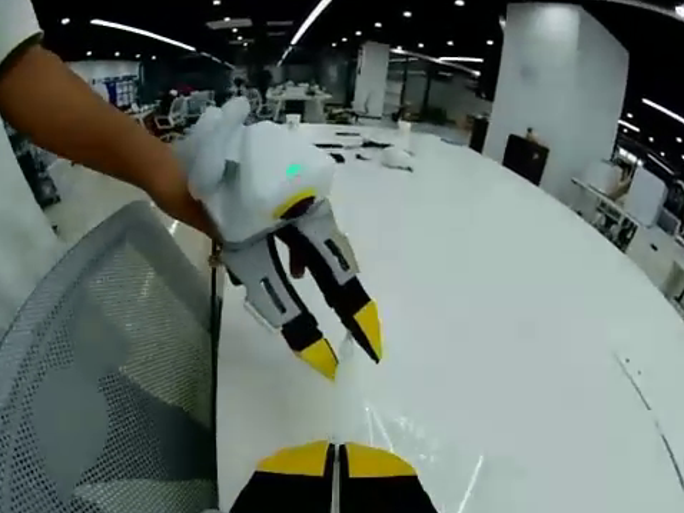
- Find the real distance, not the image one, between the point at (454, 147) and the point at (162, 396). Give it in cm.
- 165 centimetres
- Of the point at (136, 147) and the point at (324, 67), is the latter farther from the camera? Write 1 for yes and 0 for no.
- 1
- Please estimate how far the point at (324, 67) lies from the point at (136, 147). Give it in cm.
- They're about 609 centimetres apart.
- Which is farther from the spot the photo was taken from, the point at (454, 147) or the point at (251, 129)?
- The point at (454, 147), it's more distant.
